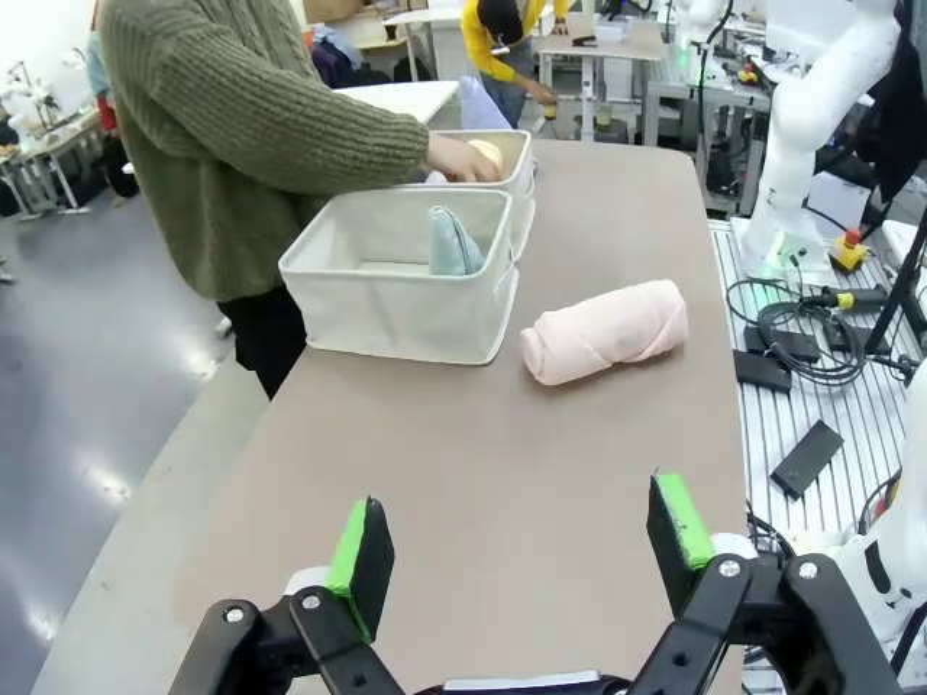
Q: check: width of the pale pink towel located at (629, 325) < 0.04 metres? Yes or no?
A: No.
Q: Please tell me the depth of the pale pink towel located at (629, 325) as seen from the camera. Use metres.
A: Somewhere near 0.614 metres.
